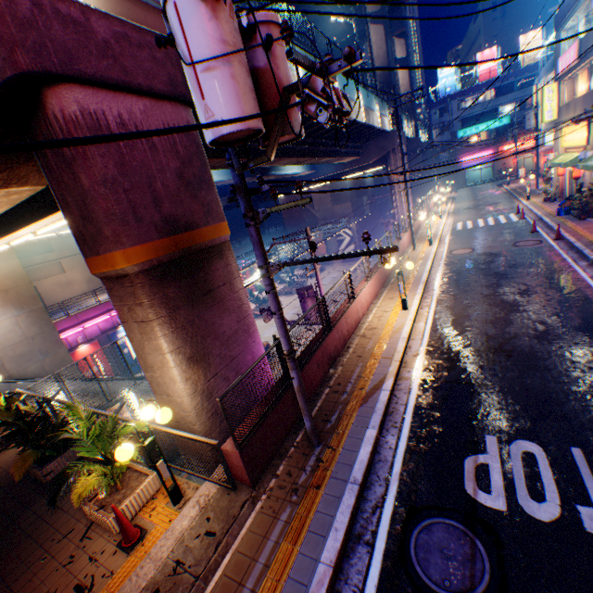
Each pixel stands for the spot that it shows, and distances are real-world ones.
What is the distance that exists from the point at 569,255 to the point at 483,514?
1408 cm

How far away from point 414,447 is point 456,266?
12527 millimetres

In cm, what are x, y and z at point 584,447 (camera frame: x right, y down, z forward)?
(519, 272, 535)

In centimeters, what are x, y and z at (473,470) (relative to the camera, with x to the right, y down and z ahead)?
(326, 319, 545)

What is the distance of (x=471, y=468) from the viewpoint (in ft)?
18.0

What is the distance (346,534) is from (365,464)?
1262 millimetres

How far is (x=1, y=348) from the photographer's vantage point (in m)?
16.6

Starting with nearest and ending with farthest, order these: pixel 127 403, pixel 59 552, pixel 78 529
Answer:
pixel 59 552, pixel 78 529, pixel 127 403

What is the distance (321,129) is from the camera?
67.7 ft

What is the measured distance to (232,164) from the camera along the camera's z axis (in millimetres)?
4809

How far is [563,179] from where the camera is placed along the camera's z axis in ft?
74.5

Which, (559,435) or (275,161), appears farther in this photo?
(275,161)

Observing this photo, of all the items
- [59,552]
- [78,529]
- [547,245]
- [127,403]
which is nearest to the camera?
[59,552]

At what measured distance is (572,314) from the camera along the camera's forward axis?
30.3ft

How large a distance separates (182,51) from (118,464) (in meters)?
6.94

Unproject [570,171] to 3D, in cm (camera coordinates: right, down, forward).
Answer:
(1980, -901, 2144)

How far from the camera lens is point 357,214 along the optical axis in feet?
154

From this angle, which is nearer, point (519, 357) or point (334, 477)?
point (334, 477)

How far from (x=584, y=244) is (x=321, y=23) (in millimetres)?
42232

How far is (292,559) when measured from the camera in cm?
462

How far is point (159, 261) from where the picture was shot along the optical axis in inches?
246

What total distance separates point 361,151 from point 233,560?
113 feet

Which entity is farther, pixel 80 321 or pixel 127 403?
pixel 80 321
